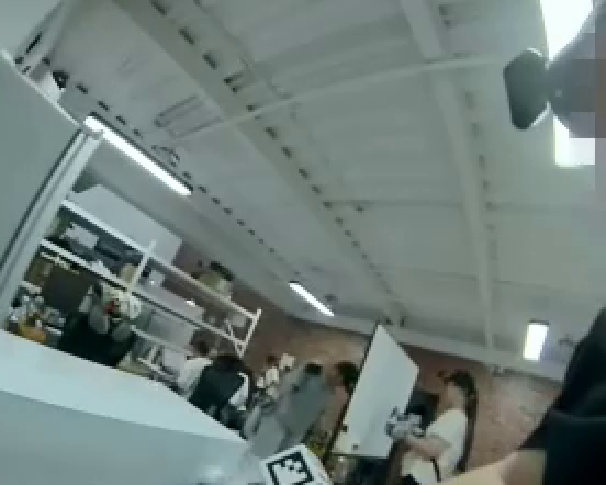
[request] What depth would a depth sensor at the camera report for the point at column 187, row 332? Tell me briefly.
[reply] Estimated at 15.3 feet.
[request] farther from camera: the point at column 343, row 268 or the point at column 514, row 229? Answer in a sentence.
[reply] The point at column 343, row 268 is farther.
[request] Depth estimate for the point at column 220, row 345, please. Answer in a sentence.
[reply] It's about 14.7 feet away.
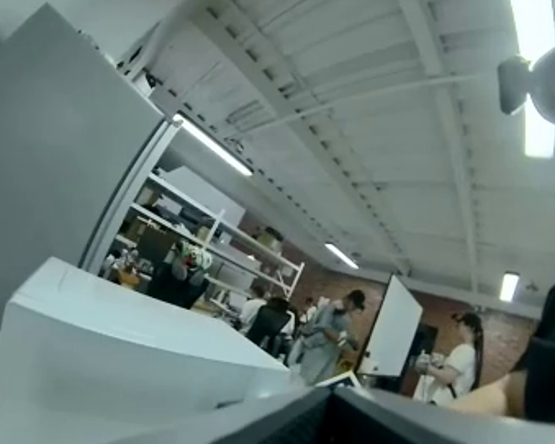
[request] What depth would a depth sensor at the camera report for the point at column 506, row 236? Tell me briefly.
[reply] Estimated at 7.6 feet.
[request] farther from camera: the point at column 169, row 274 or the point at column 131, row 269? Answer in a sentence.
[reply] The point at column 131, row 269 is farther.
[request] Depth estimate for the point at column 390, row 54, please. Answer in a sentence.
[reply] It's about 5.0 feet away.
